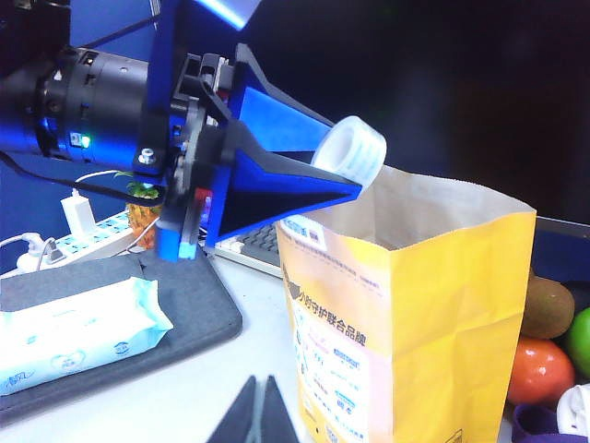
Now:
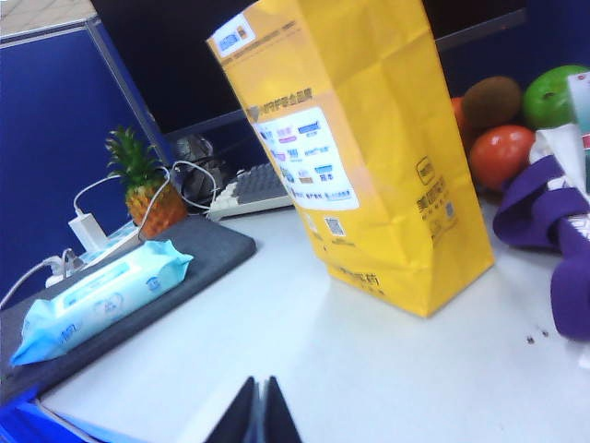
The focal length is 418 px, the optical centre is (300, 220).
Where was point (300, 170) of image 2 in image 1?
[319, 375]
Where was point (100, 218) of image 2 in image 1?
[95, 204]
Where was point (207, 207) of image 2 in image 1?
hidden
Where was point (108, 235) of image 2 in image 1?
[97, 222]
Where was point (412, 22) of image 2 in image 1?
[506, 302]
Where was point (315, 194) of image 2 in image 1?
[325, 404]
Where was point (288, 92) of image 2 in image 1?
[338, 315]
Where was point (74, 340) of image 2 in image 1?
[20, 385]
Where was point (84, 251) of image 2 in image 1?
[68, 233]
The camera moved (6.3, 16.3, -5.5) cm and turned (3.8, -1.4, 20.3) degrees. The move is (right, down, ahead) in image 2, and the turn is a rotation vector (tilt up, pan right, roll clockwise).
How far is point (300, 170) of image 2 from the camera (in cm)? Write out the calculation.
Match in image 1: (319, 375)
Lens distortion: small
Without the rotation = (319, 375) rotated by (-3.8, 1.4, -20.3) degrees = (389, 389)
Parallax in y = 389 - 170 = 219 px
Pixels from centre = 389 - 220 = 169 px
Depth = (focal length * move down - pixels from centre * move ahead) / parallax = (418 * 16.3 - 169 * (-5.5)) / 219 = (6813.4 - (-929.5)) / 219 = 7742.9 / 219 = 35.4 cm
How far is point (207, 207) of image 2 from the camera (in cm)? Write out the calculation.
Match in image 1: hidden, so can't triangulate
Depth: about 87.0 cm
